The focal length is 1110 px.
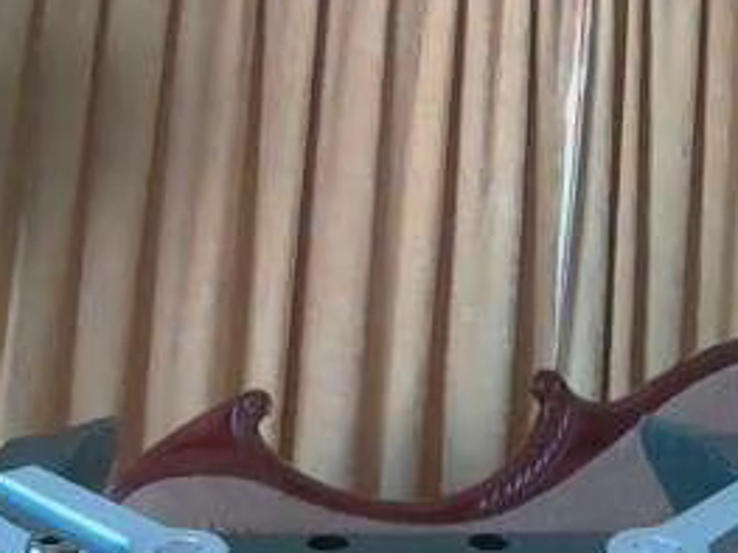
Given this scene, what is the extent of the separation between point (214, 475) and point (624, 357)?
114.4 cm

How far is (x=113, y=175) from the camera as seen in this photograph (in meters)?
2.639

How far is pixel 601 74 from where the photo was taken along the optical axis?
2736mm

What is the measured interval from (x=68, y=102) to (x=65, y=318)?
0.520 meters

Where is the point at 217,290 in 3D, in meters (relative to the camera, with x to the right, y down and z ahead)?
(-0.364, 0.031, 2.649)

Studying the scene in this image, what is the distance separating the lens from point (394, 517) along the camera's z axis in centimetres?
211.4

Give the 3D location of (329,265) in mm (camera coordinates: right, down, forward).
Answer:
(-97, -30, 2663)

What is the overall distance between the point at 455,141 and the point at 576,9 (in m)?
0.451

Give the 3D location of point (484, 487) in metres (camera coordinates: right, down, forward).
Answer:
(0.218, 0.399, 2.169)

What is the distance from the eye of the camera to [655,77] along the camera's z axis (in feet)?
9.105

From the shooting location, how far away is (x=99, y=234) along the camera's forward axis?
8.658 ft

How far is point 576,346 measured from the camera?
271.1cm

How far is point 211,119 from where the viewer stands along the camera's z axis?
8.713ft

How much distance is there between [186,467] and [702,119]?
157.3cm

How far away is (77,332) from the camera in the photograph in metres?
2.641

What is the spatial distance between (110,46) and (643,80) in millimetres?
1328

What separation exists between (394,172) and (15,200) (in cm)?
91.3

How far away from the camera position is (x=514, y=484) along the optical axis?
2136mm
